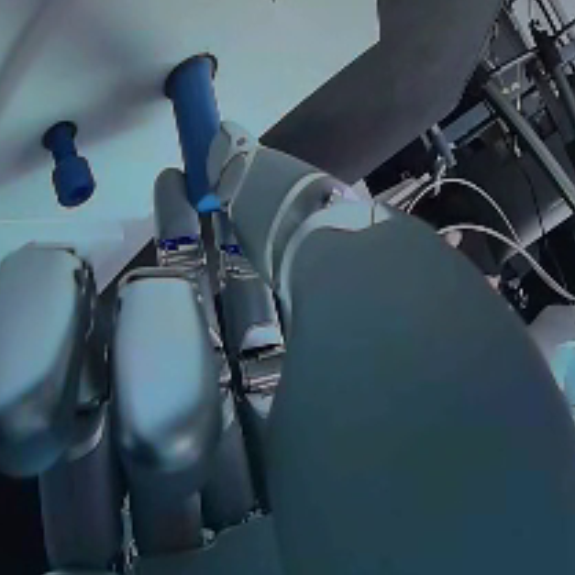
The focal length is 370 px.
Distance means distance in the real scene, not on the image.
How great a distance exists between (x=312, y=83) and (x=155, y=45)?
0.397ft

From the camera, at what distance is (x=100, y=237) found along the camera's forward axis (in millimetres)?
201

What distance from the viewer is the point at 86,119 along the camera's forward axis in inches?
4.49

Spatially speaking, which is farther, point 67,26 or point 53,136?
point 53,136

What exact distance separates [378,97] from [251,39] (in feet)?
0.680

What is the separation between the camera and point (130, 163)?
158 mm

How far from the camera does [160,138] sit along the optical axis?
15.6 cm

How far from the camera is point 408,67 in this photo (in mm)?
285

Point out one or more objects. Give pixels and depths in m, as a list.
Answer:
- short blue peg (70, 166): 0.104 m
- long blue peg (188, 127): 0.119 m

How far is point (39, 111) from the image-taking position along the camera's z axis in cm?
9.6

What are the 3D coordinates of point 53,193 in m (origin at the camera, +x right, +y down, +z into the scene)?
(-0.098, -0.031, 0.136)

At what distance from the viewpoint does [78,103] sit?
0.105m

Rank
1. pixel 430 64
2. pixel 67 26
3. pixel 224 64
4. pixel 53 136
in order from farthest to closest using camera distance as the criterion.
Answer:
pixel 430 64 → pixel 224 64 → pixel 53 136 → pixel 67 26

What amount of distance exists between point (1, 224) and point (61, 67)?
70 millimetres

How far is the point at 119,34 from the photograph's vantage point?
0.094 m

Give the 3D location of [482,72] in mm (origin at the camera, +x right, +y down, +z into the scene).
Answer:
(303, -275, 494)

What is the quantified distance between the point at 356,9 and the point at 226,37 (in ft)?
0.251
